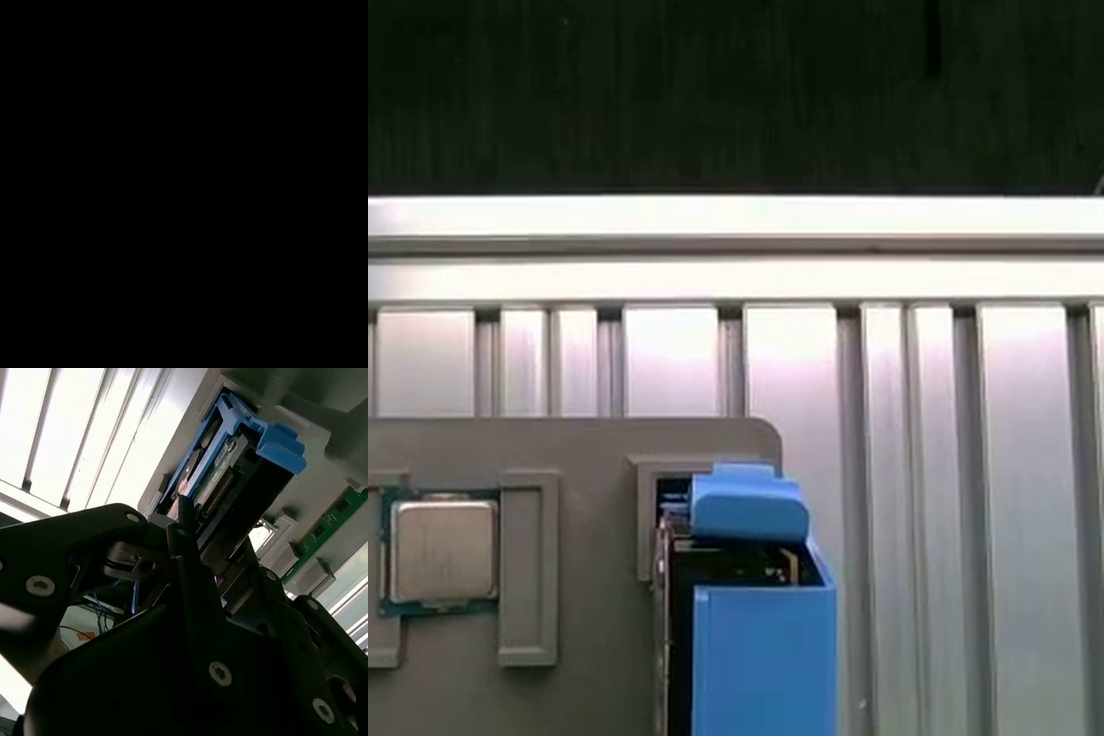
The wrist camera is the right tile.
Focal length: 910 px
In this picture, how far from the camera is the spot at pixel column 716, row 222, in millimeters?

around 300 millimeters

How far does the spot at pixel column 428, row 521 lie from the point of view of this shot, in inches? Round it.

around 10 inches

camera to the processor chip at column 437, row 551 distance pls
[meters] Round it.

around 0.26 meters

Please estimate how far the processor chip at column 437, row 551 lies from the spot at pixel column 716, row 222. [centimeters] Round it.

around 14 centimeters

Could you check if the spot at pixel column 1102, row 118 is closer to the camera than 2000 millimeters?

yes

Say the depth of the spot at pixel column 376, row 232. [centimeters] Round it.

around 29 centimeters

